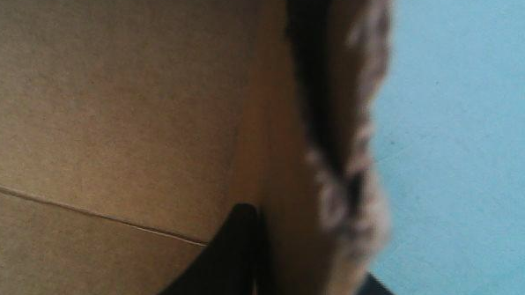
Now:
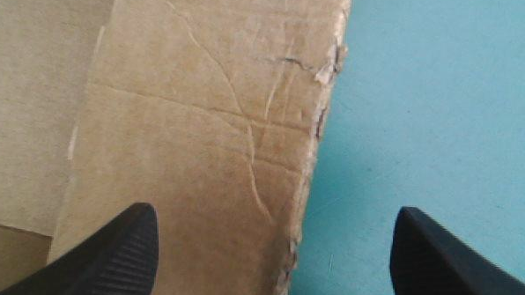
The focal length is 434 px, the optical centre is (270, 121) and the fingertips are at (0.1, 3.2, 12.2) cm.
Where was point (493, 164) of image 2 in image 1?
[522, 141]
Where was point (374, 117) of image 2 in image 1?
[401, 88]
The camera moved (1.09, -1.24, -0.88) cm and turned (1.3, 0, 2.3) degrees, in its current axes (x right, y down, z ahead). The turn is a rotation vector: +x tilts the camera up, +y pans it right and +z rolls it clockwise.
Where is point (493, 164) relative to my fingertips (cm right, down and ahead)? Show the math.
Match in image 1: (522, 141)
Lens distortion: small
Without the rotation = (522, 141) rotated by (-1.3, 0, -2.3) degrees = (523, 141)
Disparity in x = 523 - 493 = 30 px
Pixels from centre = 523 - 270 = 253 px
Depth = (focal length * move right - pixels from centre * move ahead) / disparity = (434 * 1.09 - 253 * (-0.88)) / 30 = (473.06 - (-222.64)) / 30 = 695.7 / 30 = 23.2 cm
Right of the camera = (x - centre x) * depth / focal length = (493 - 270) * 23.2 / 434 = 11.9 cm
Down from the camera = (y - centre y) * depth / focal length = (164 - 121) * 23.2 / 434 = 2.3 cm
From the fingertips = (right, down, depth) - fingertips = (11.9, 2.3, 23.2) - (0.1, 3.2, 12.2) = (11.8, -0.9, 11.0) cm
If I closed now, would that point be between the fingertips? no
